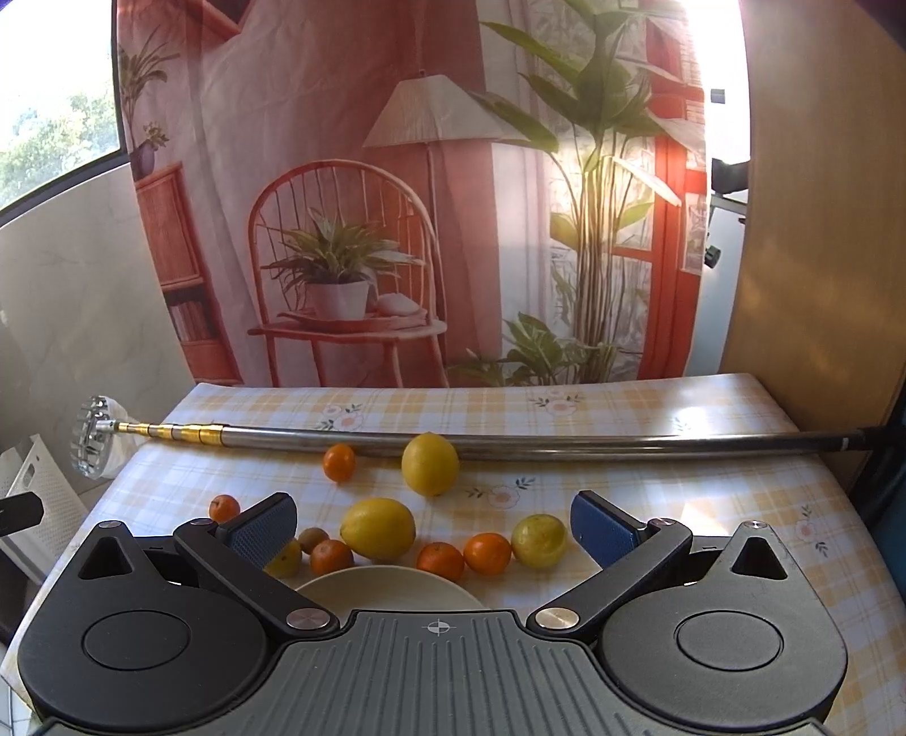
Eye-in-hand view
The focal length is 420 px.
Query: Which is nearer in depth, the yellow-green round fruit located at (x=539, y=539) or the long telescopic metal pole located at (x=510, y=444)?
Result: the yellow-green round fruit
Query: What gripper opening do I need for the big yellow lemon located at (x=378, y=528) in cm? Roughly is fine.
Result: ~6 cm
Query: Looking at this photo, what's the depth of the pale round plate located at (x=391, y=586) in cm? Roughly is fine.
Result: ~31 cm
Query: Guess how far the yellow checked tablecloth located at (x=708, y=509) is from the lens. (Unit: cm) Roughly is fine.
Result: ~34 cm
